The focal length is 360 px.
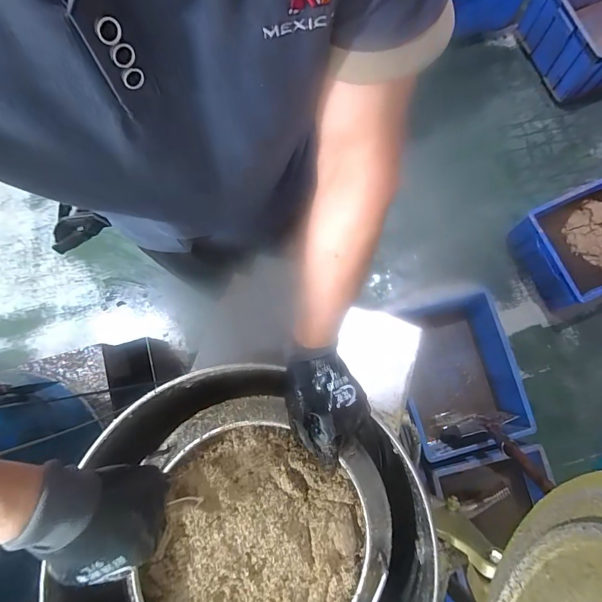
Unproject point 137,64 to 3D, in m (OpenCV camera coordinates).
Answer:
(-0.084, -0.124, 0.209)

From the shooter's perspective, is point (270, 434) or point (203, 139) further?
point (270, 434)

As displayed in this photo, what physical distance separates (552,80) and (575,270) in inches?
30.71

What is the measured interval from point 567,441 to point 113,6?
155.6 cm

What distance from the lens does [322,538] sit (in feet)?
1.64

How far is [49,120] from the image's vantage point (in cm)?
22.1

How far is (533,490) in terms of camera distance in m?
1.09

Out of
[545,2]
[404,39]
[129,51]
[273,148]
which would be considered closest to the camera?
[129,51]

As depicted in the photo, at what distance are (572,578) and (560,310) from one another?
4.192ft

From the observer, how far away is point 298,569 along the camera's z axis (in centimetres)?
49.2

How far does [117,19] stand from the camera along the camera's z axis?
0.19 metres

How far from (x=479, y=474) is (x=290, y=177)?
4.620ft

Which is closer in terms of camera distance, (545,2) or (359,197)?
(359,197)

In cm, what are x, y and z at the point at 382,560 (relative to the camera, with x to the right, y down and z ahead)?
(11.5, 35.7, 46.5)

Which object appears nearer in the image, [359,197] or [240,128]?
[240,128]

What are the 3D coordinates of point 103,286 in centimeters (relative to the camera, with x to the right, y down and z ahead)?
(-70.4, -4.5, 141.6)

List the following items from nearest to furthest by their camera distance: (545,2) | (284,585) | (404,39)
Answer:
(404,39)
(284,585)
(545,2)

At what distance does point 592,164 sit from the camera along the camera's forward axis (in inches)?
52.41

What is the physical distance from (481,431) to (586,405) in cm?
48.9

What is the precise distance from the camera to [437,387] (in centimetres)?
125.8

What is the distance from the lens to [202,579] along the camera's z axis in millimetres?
503

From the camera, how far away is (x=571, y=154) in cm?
134.0

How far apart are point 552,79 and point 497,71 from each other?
0.22 meters
